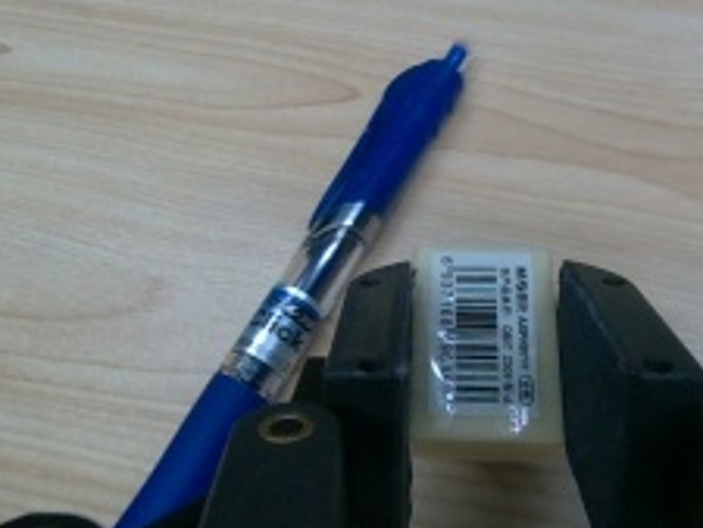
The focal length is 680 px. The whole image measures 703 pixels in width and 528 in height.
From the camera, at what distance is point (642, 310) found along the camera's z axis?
0.274 ft

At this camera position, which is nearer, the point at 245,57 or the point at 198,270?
the point at 198,270

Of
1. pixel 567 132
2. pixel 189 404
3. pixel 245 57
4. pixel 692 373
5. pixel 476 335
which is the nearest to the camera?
pixel 692 373

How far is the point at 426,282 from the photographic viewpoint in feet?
0.341

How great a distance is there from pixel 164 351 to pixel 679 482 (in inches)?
4.00

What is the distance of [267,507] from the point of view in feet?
0.197

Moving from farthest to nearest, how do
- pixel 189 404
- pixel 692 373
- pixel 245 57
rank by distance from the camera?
1. pixel 245 57
2. pixel 189 404
3. pixel 692 373

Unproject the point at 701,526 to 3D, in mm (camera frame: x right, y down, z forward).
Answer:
(36, 27, 66)

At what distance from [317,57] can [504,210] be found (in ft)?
0.217

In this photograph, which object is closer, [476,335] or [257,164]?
[476,335]

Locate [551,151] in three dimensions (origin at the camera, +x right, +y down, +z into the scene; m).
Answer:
(0.046, -0.026, 0.152)

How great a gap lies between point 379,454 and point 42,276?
0.350ft

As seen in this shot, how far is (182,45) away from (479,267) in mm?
119

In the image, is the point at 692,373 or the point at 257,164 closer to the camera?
the point at 692,373

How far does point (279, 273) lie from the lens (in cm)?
14.6

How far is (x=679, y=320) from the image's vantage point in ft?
0.417

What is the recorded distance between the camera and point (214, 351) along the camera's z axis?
0.139m

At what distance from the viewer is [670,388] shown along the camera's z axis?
0.226 ft

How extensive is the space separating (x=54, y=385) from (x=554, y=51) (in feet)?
0.449

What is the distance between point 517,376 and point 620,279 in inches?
0.80

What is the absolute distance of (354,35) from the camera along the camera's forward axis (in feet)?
0.589

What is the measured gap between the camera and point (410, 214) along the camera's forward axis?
14.9 cm

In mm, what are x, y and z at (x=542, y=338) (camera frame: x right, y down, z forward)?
(28, 11, 95)
